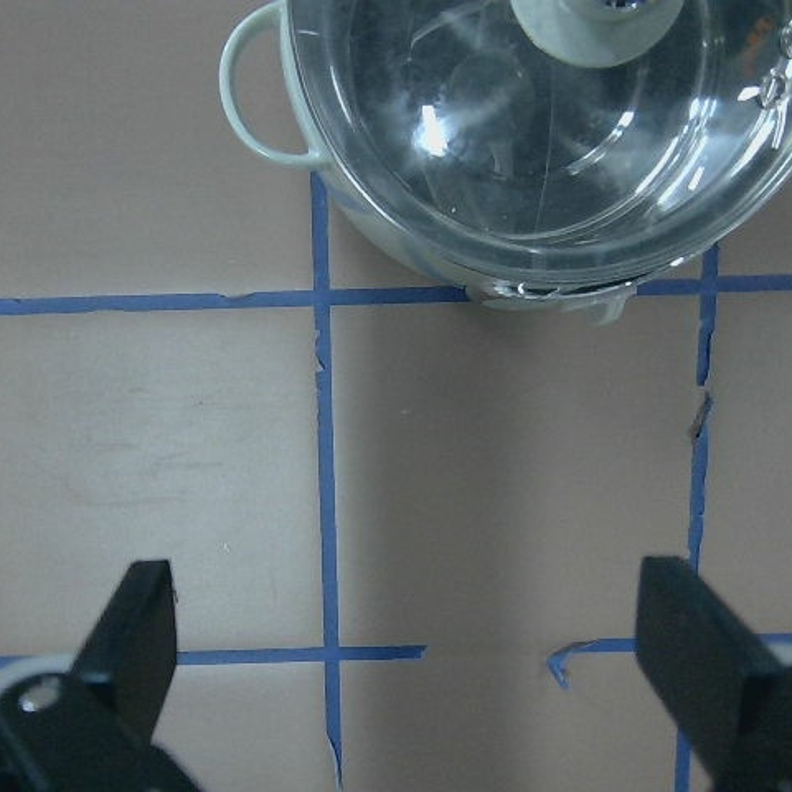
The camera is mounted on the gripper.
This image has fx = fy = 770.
Current distance from fingertips to the pot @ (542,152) (mm)?
Answer: The pot is 339 millimeters away.
